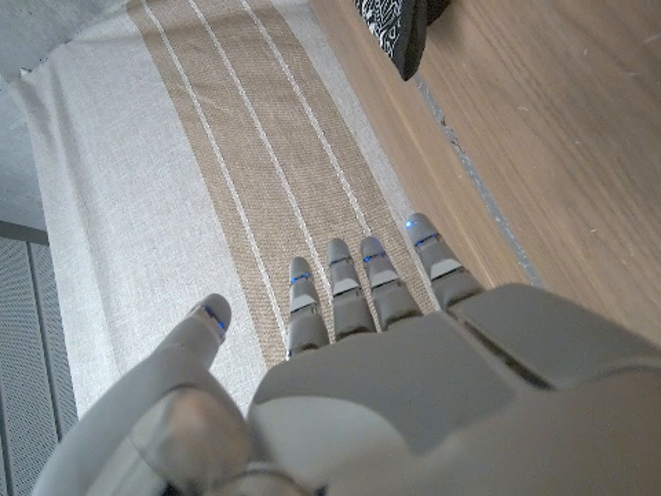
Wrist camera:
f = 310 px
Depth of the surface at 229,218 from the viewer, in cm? Somewhere near 64.1 centimetres.
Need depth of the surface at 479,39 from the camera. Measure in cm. 23.4 centimetres from the camera.
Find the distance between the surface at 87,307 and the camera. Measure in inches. The depth is 25.7 inches.
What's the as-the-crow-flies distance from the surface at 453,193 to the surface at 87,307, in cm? approx 78.6 centimetres
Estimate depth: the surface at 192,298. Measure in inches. Approximately 24.3 inches.
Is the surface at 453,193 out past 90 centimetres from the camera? no
